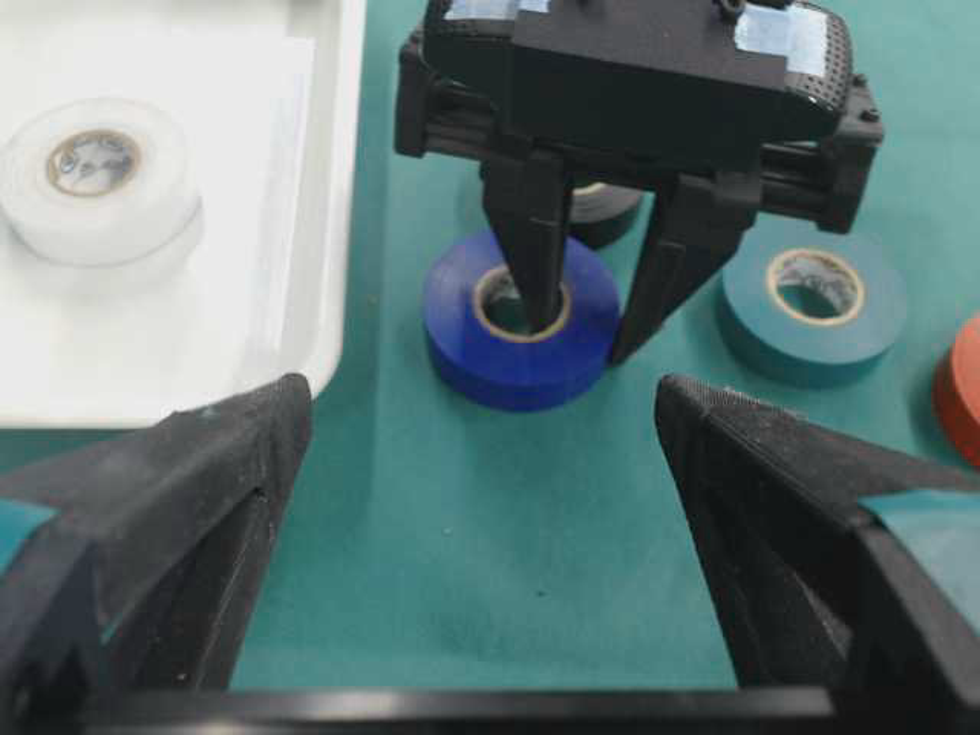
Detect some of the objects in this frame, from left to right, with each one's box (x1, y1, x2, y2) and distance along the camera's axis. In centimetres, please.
white tape roll: [0, 98, 199, 266], 39.2 cm
white tray: [0, 0, 366, 429], 44.6 cm
blue tape roll: [424, 231, 619, 412], 34.5 cm
black tape roll: [570, 182, 643, 250], 38.9 cm
blue tape roll: [721, 219, 908, 387], 37.1 cm

